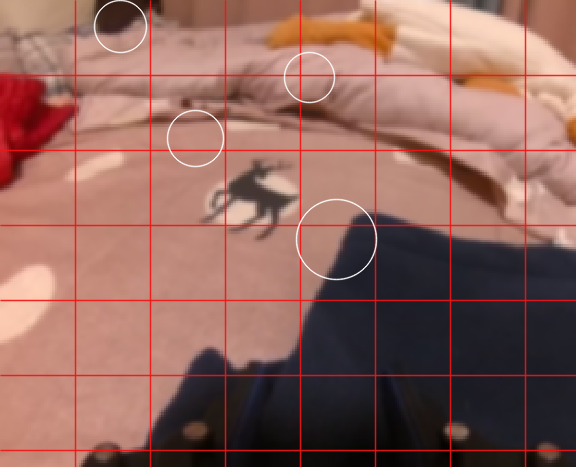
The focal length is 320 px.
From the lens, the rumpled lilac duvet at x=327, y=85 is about 35.4 centimetres away.
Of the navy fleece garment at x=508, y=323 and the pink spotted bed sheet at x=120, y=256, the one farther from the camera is the pink spotted bed sheet.
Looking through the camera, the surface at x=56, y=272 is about 17.3 centimetres away.
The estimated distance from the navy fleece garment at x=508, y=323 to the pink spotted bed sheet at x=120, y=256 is 21.6 centimetres.
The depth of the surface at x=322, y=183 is 25.8 centimetres.
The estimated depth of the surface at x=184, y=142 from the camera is 32.0 centimetres.
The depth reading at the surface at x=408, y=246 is 15.0 centimetres.
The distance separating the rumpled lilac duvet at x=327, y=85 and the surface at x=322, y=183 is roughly 17.0 centimetres.
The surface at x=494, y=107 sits 29.6 centimetres from the camera.
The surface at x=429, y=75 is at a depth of 33.0 centimetres.
